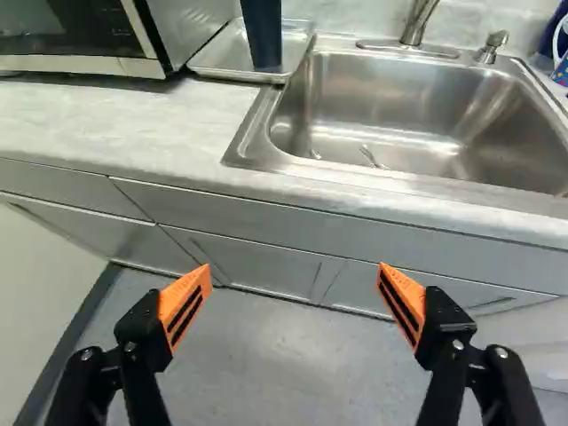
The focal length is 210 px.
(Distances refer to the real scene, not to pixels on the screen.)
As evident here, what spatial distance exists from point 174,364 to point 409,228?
3.382ft

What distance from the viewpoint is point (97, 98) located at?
1.407 feet

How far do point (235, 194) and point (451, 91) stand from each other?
0.61 metres

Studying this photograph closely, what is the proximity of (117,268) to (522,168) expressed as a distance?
1.54 m

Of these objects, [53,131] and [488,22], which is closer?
[53,131]

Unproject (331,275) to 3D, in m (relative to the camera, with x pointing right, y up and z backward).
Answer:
(0.106, -0.148, -0.570)

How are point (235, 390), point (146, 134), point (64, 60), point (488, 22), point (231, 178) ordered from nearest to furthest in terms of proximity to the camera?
point (231, 178) → point (146, 134) → point (64, 60) → point (488, 22) → point (235, 390)

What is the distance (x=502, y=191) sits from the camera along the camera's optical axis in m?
0.29

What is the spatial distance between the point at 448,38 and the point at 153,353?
854 mm

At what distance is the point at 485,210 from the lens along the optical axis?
280 mm

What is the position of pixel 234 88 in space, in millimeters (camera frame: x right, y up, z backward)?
(-120, 278, -443)

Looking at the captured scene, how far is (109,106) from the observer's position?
0.41 m

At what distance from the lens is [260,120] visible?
1.256ft

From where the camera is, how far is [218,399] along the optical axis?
80.2cm

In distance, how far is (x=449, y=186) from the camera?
0.30 m

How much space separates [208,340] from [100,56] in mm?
975

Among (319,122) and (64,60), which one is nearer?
(64,60)

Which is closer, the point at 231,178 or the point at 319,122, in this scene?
the point at 231,178

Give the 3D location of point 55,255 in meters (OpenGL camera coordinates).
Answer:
(-0.895, -0.131, -0.780)

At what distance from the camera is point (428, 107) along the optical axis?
0.57 metres

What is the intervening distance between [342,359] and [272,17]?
1109mm

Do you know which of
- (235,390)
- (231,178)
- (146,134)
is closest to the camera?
(231,178)

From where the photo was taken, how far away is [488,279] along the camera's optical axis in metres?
0.41
